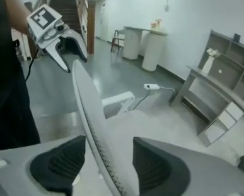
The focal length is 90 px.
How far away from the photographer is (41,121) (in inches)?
28.07

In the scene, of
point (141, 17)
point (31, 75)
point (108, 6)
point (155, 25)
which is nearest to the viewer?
point (31, 75)

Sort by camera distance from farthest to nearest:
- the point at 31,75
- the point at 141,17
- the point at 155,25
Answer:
1. the point at 141,17
2. the point at 155,25
3. the point at 31,75

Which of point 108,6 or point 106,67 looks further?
point 108,6

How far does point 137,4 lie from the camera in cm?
192.9

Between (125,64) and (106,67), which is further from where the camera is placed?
(125,64)

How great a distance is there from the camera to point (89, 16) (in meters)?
1.668

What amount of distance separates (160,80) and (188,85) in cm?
48.4

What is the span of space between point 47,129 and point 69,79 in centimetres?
76.0

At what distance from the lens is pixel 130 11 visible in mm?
2226

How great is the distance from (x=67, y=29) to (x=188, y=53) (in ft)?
6.343

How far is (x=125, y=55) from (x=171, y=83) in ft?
4.292

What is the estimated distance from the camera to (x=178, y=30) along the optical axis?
1.436 metres

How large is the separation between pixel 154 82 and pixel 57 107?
4.745 ft

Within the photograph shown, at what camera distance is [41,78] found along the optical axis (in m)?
1.128

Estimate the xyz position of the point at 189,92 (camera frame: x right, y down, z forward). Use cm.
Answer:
(113.3, -7.4, 145.6)

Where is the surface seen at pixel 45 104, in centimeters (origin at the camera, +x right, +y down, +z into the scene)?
(-80.2, 8.4, 81.5)

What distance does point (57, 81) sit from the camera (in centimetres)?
112.9

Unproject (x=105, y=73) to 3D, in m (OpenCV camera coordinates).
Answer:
(-0.277, -0.402, 1.511)

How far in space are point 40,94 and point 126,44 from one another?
80.98 inches

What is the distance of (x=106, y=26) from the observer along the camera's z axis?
3.651 meters

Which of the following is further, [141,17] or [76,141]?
[141,17]

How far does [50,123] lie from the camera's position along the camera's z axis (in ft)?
2.539
